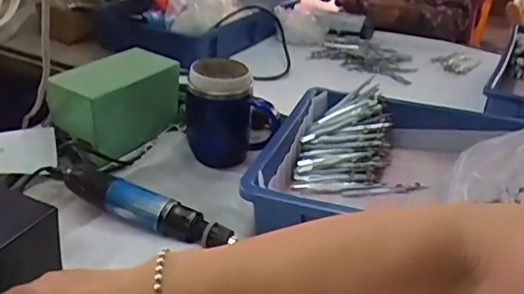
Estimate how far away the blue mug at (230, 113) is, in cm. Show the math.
Edges: (228, 58), (228, 168)
Actual size parallel to the image plane: about 14.6 cm
Apparent size = 168 - 58 = 110 px
Focal length: about 490 px
Depth = focal length * actual size / apparent size = 490 * 14.6 / 110 = 65.0 cm
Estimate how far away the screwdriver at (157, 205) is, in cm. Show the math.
Edges: (63, 174), (229, 243)
Actual size parallel to the image plane: about 19.7 cm
Apparent size = sqrt((229 - 63)^2 + (243 - 174)^2) = 180 px
Depth = focal length * actual size / apparent size = 490 * 19.7 / 180 = 53.6 cm
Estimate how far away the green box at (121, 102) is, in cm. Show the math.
Edges: (47, 102), (178, 102)
Actual size parallel to the image plane: about 18.5 cm
Apparent size = 178 - 47 = 131 px
Depth = focal length * actual size / apparent size = 490 * 18.5 / 131 = 69.2 cm
